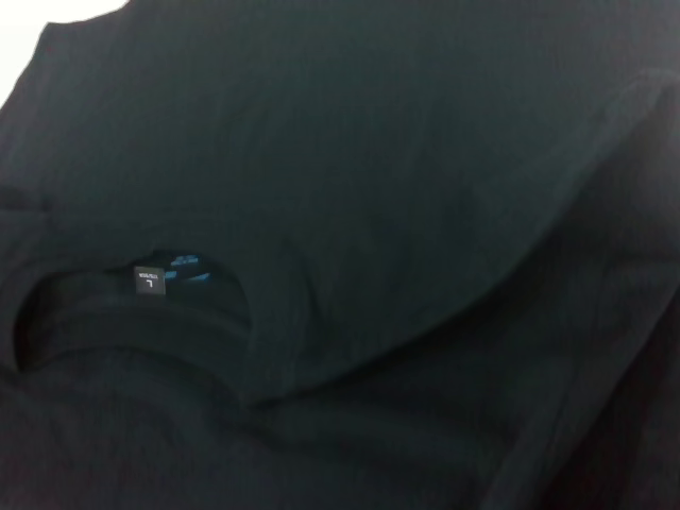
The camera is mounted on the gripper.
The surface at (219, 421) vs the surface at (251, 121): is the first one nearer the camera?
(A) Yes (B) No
A
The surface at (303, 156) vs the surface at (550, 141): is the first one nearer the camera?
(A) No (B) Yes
A
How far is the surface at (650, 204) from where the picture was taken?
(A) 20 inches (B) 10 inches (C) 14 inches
B
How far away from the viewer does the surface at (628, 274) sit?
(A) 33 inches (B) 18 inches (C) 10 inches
C
